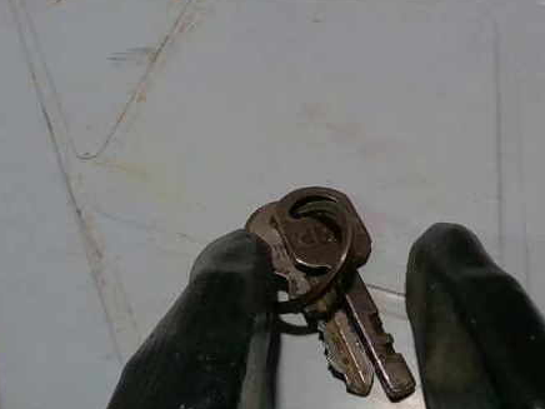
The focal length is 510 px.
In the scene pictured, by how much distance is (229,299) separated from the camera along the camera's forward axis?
8.6cm

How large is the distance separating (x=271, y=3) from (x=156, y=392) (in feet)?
0.502

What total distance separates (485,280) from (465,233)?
0.022m

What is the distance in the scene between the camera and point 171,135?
147 mm

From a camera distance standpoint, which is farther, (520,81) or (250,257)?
(520,81)

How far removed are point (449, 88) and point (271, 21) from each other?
2.66 inches

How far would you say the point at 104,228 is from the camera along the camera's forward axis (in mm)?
128

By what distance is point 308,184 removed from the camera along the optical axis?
0.125 m

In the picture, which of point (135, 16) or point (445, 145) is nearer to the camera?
point (445, 145)

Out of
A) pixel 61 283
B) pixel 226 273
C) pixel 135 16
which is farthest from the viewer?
pixel 135 16

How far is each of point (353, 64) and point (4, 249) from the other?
0.108m

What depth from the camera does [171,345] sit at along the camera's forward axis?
0.071 meters

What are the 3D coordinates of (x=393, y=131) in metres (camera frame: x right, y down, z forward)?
(0.032, -0.019, 0.132)

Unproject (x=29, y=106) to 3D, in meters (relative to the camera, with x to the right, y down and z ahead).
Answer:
(-0.078, -0.031, 0.168)

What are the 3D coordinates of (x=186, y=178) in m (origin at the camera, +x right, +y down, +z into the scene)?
(-0.022, -0.007, 0.134)

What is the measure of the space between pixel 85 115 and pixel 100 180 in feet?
0.101

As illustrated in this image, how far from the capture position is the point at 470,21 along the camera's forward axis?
6.12 inches

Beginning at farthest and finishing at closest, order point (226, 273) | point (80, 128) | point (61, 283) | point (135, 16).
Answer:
point (135, 16) → point (80, 128) → point (61, 283) → point (226, 273)

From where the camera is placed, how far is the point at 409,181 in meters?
0.120

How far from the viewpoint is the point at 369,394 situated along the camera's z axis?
9.1cm

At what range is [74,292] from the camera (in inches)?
4.62

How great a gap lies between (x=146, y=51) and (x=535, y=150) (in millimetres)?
127

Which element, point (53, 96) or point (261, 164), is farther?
point (53, 96)
